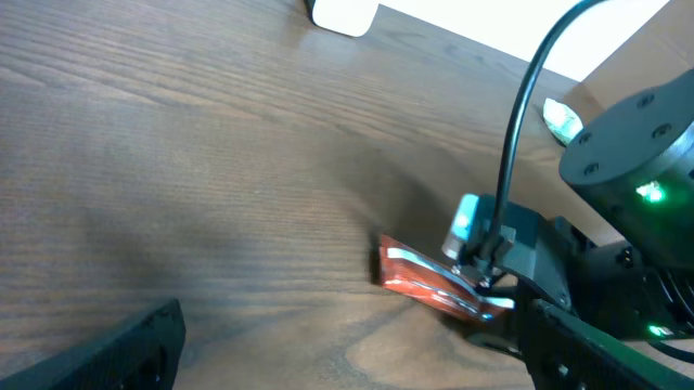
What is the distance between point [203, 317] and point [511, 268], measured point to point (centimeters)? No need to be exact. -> 19
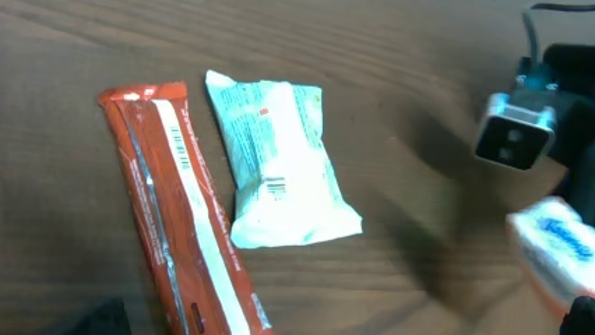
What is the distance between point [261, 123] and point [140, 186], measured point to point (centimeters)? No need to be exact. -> 8
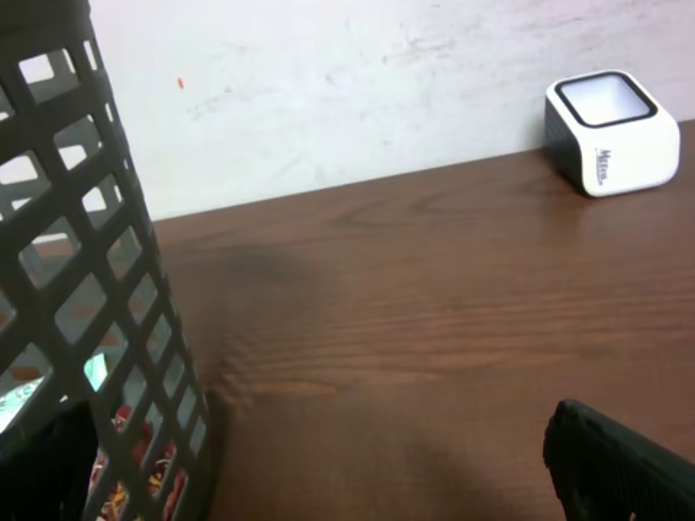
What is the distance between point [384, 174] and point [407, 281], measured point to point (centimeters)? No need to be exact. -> 24
